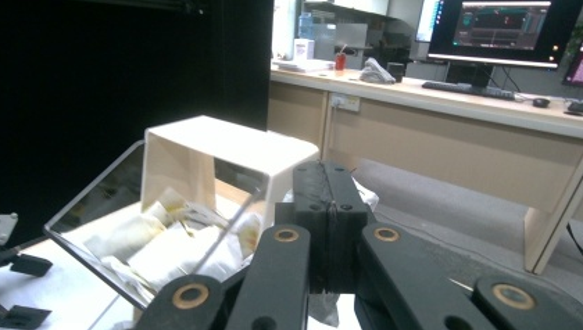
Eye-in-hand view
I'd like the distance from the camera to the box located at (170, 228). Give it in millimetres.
about 216 millimetres
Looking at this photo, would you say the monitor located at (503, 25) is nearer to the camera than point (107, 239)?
no
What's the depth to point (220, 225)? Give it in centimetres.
about 24.3 centimetres
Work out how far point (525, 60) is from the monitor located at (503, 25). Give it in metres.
about 0.203 metres
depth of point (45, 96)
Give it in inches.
about 41.9 inches
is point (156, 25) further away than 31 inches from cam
yes
